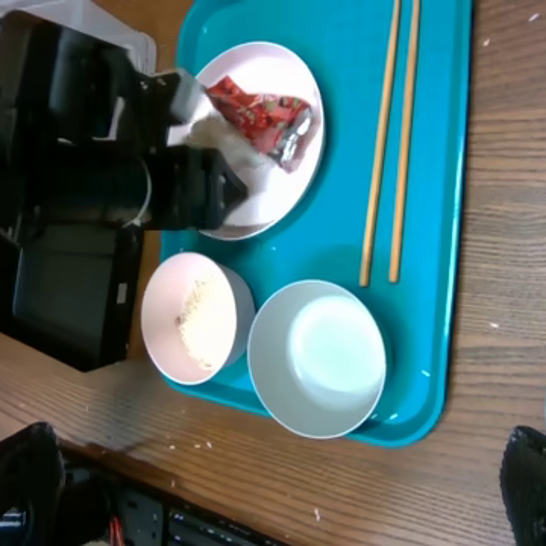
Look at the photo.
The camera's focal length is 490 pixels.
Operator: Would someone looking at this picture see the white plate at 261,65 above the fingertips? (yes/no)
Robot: Yes.
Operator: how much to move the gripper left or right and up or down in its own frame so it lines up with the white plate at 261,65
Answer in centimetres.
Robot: The sideways and vertical offset from the gripper's axis to the white plate at 261,65 is 1.9 cm left and 5.5 cm up.
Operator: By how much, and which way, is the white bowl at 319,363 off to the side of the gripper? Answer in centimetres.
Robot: Roughly 3.2 cm right for the white bowl at 319,363.
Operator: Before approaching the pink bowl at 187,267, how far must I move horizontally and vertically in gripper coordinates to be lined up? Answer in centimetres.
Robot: The in-plane displacement from the gripper axis to the pink bowl at 187,267 amounts to 9.2 cm left and 12.7 cm down.
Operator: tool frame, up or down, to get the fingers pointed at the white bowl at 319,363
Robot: For pointing at the white bowl at 319,363, the required vertical shift in the gripper's own frame is down.
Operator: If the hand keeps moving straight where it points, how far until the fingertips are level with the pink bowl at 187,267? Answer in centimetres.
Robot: About 36.8 cm along the axis.
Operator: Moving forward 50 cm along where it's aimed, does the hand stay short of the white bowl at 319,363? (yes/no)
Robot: no
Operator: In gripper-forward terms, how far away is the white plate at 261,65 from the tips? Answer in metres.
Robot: The white plate at 261,65: 0.425 m.
